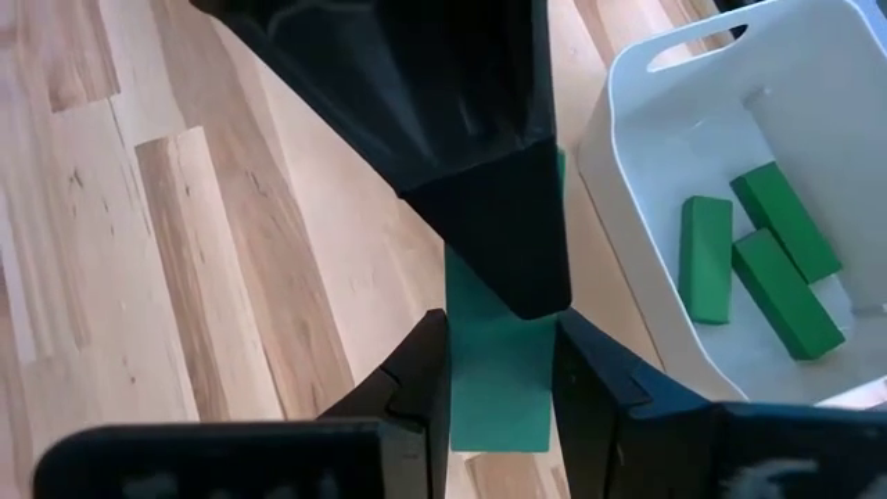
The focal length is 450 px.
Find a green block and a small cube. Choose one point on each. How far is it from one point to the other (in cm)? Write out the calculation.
Green block: pixel (796, 313), depth ≈ 25.6 cm
Small cube: pixel (707, 215), depth ≈ 27.0 cm
Difference across the image ≈ 7.2 cm
Depth difference = 27.0 - 25.6 = 1.4 cm
Total distance = √(difference across the image² + depth difference²) = √(7.2² + 1.4²) = 7.3 cm
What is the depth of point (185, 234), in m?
0.27
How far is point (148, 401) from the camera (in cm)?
25.2
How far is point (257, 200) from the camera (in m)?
0.28
